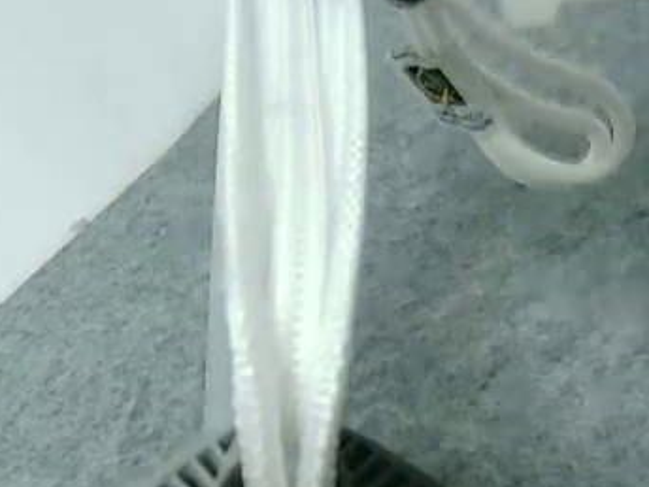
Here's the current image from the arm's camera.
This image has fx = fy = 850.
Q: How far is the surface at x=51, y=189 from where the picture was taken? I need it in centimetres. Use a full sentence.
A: The depth of the surface at x=51, y=189 is 49.7cm.
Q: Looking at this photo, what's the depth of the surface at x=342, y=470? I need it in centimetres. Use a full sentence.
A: Along the camera's viewing axis, the surface at x=342, y=470 is 11.1cm out.
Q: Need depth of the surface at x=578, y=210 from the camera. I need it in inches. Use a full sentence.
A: The depth of the surface at x=578, y=210 is 11.9in.
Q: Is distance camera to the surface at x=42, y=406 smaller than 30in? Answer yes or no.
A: yes
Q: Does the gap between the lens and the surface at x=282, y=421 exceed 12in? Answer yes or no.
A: no
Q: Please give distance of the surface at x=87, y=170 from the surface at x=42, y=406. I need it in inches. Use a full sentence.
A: The actual distance between the surface at x=87, y=170 and the surface at x=42, y=406 is close to 7.0in.
